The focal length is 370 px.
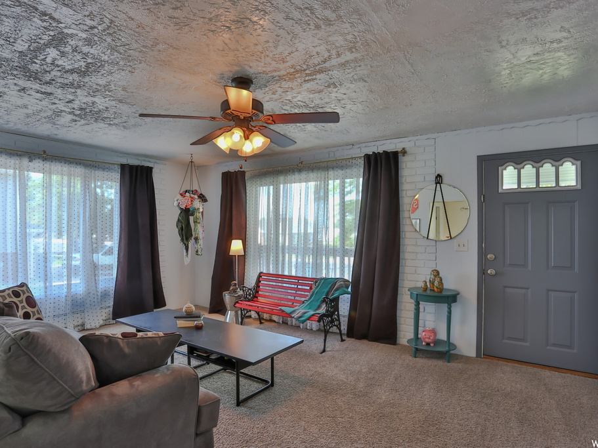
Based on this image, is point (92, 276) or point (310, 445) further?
point (92, 276)

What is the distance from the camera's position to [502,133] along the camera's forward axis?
3.73 meters

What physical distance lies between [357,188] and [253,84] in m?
2.19

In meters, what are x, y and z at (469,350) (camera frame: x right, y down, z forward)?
(1.77, 1.32, 3.85)

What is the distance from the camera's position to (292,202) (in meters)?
5.11

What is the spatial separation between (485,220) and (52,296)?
16.4ft

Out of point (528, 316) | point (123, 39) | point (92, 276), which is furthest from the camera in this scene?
point (92, 276)

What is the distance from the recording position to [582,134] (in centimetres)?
337

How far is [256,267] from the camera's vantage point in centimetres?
549

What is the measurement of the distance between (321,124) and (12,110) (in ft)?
9.47

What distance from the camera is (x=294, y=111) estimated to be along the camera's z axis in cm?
337

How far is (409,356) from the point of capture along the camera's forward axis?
3791mm

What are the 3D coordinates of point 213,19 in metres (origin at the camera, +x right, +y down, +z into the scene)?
(-0.45, -1.07, 1.92)

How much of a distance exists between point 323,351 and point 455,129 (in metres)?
2.74

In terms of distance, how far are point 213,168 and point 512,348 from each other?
480 centimetres

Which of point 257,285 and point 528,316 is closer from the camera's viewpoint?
point 528,316

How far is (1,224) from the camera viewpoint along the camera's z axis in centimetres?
399

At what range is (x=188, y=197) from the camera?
5131mm

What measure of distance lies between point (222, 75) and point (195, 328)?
6.91ft

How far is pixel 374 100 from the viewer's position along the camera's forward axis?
10.2ft

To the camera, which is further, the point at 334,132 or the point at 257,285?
the point at 257,285

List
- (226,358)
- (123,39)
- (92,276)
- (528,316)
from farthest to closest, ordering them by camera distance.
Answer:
(92,276)
(528,316)
(226,358)
(123,39)

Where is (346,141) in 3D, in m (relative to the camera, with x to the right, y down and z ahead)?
(0.58, -1.01, 4.50)
